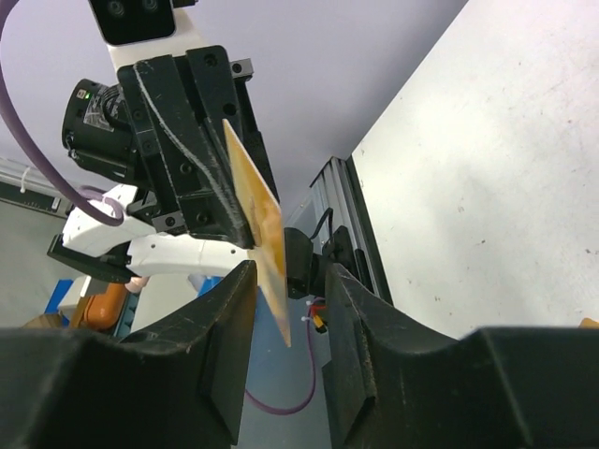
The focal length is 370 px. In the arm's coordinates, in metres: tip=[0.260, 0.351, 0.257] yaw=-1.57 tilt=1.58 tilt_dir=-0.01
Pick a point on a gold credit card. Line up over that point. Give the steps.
Gold credit card: pixel (260, 208)
Spot straight below the gripper: (290, 269)
Gap right in the image ≈ 0.023 m (as if seen from straight overhead; perspective puts the point's pixel left of the landing spot)
Gap up in the image ≈ 0.003 m
Image right, in the arm's axes = (cos(yaw), sin(yaw)) = (cos(-1.57), sin(-1.57)) = (0.001, -1.000)
Image up, in the arm's axes = (-sin(yaw), cos(yaw)) = (1.000, 0.001)
Move = gap right × image right + gap up × image up = 0.023 × (0.001, -1.000) + 0.003 × (1.000, 0.001) = (0.003, -0.023) m
Target = tip + move = (0.260, 0.351) + (0.003, -0.023) = (0.263, 0.328) m
Distance to move = √(0.003² + (-0.023)²) = 0.023 m
Lined up before moving (within 0.02 m)? 0.023 ≥ 0.02, so no
